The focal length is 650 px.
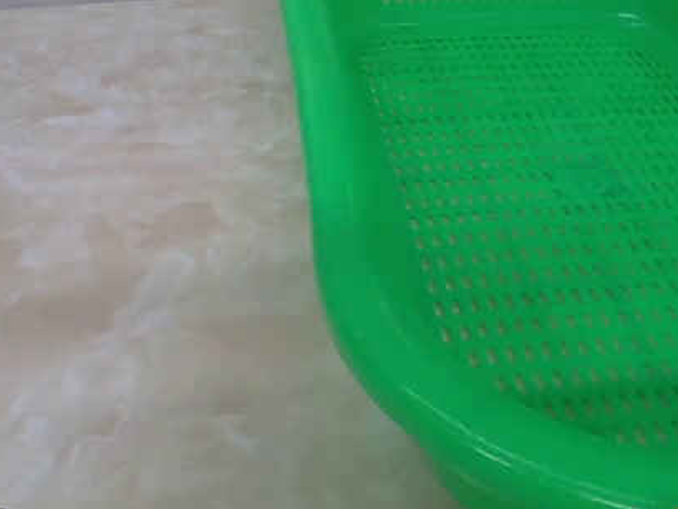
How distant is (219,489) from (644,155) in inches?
9.60

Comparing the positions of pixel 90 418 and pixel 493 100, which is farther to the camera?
pixel 493 100

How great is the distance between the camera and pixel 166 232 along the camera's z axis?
0.891ft

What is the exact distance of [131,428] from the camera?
206 millimetres

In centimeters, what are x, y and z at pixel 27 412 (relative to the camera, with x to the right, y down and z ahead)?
(-10.2, 5.1, 20.9)

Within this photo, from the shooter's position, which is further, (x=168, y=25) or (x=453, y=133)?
(x=168, y=25)

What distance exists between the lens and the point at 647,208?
28.2 centimetres

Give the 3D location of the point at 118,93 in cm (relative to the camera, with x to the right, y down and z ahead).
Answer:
(-11.5, -8.4, 34.6)

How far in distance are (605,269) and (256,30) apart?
251 millimetres

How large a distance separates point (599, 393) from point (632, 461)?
122mm

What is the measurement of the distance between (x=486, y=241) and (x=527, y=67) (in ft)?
0.47

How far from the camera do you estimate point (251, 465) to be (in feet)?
0.65

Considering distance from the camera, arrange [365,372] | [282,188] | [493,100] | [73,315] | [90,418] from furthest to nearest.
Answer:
1. [493,100]
2. [282,188]
3. [73,315]
4. [90,418]
5. [365,372]

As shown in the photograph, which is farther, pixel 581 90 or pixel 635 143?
pixel 581 90

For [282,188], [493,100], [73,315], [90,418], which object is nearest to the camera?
[90,418]

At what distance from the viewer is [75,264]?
10.16 inches

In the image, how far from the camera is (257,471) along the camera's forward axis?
7.74 inches

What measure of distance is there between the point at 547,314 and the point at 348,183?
130 mm

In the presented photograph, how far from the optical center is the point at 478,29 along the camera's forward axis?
1.268 feet

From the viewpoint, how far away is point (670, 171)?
0.986ft

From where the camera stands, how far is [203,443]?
0.665ft

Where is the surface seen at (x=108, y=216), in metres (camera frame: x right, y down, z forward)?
(-0.098, -0.016, 0.278)

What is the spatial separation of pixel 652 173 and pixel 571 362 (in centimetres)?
12.3
